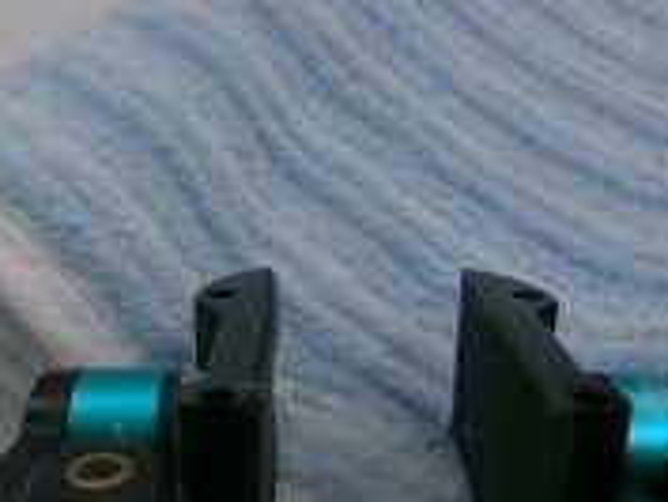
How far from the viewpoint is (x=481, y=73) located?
17.2cm

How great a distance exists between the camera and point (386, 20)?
169 millimetres

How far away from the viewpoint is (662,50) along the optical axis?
0.190 m

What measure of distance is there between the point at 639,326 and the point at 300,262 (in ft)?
0.160

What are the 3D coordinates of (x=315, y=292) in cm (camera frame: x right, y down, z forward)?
(-0.3, 0.6, 11.4)

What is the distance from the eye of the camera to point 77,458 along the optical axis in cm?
6.9

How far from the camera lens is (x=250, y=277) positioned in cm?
9.6

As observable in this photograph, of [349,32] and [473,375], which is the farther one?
[349,32]

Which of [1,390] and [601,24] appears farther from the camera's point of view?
[601,24]

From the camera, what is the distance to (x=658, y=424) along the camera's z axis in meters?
0.079

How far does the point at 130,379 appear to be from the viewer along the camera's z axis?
0.266ft

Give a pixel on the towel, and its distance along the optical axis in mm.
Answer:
(541,133), 165 mm

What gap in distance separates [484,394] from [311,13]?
96mm

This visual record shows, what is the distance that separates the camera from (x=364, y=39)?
6.46 inches

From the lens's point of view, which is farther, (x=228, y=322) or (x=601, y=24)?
(x=601, y=24)

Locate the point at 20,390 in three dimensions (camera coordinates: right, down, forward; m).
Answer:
(-0.043, 0.019, 0.110)

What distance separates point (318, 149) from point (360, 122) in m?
0.014
